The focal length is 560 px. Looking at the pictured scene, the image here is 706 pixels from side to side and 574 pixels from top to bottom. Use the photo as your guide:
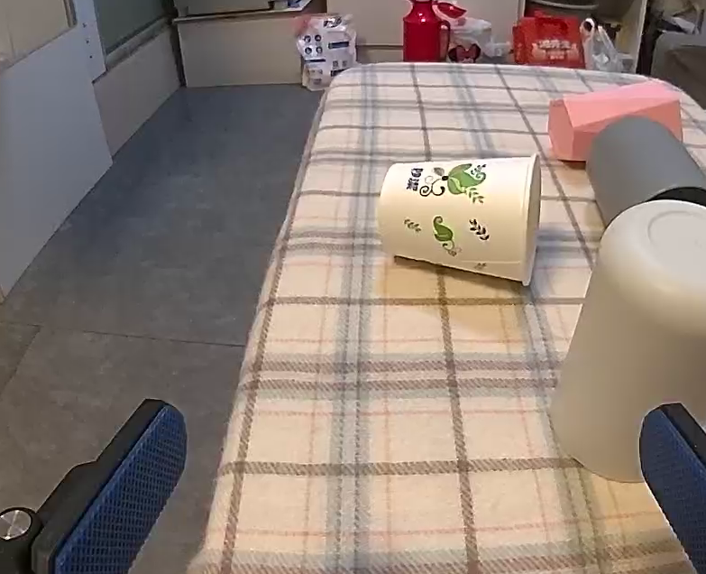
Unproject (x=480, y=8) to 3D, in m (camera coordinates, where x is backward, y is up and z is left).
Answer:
(-1.742, 0.977, -0.432)

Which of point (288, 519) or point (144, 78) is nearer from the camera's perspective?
point (288, 519)

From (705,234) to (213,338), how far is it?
915 mm

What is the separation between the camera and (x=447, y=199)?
0.28m

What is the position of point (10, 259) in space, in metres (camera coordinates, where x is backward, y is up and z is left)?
(-1.121, 0.048, 0.805)

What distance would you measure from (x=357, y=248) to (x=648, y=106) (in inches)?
9.74

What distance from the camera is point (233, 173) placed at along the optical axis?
143.5 cm

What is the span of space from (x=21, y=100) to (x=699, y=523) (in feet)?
4.61

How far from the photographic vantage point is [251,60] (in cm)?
189.1

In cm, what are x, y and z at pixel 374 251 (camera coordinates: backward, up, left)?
(-33.2, 2.1, -1.3)

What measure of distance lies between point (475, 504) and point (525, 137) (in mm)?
325

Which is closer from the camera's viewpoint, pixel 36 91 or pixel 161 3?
pixel 36 91

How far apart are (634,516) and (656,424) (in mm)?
128

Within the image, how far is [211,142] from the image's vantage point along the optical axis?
1.59 m

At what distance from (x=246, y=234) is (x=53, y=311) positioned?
0.47 m

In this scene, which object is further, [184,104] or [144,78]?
[184,104]

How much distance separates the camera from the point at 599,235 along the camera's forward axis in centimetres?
33.3

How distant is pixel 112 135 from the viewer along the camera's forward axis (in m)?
1.56

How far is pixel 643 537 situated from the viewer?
0.19 meters

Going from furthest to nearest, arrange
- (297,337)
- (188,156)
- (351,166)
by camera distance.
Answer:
(188,156), (351,166), (297,337)

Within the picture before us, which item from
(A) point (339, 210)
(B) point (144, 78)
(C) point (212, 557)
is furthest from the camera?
(B) point (144, 78)

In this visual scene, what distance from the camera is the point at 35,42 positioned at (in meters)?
1.11

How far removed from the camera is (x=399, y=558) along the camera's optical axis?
0.19 meters
